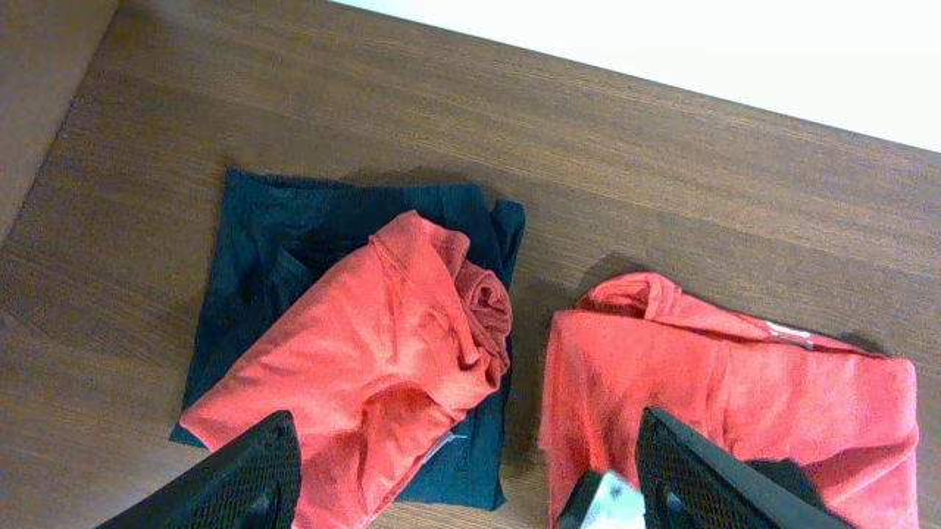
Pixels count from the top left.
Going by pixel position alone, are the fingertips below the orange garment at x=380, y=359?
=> Yes.
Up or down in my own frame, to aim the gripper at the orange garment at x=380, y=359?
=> Go down.
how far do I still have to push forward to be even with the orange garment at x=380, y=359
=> About 24.6 centimetres.
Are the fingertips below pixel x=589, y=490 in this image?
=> No.
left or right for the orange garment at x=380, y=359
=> Hmm, left.
